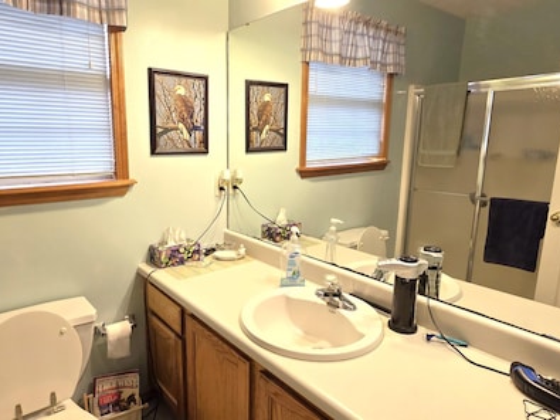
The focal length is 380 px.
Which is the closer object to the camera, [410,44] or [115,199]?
[410,44]

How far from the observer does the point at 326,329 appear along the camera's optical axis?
55.3 inches

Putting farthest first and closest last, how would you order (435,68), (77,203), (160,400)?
1. (160,400)
2. (77,203)
3. (435,68)

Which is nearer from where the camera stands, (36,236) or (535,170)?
(535,170)

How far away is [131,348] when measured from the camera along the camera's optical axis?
1884 mm

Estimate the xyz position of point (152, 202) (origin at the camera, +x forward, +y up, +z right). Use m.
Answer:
(1.83, 0.04, -0.65)

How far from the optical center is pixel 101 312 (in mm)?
1741

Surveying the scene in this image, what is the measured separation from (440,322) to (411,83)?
2.73 ft

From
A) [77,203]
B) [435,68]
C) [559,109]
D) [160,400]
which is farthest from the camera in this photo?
[160,400]

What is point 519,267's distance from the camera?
122 cm

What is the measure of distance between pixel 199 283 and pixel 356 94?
42.6 inches

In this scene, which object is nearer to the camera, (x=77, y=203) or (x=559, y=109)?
(x=559, y=109)

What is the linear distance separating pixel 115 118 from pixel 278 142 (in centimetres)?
83

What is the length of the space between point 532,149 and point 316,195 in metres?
0.92

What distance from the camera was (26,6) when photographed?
1279mm

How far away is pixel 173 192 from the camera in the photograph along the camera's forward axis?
74.5 inches

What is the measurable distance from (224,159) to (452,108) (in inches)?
45.7

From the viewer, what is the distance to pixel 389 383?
3.28 ft

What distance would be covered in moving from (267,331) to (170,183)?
2.99 ft

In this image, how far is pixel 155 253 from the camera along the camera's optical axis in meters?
1.83

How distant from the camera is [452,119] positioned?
132 cm

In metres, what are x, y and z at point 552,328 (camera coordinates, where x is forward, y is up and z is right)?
(1.14, -0.33, 0.75)

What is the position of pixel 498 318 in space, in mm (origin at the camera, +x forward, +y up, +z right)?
(1195, -321, 636)
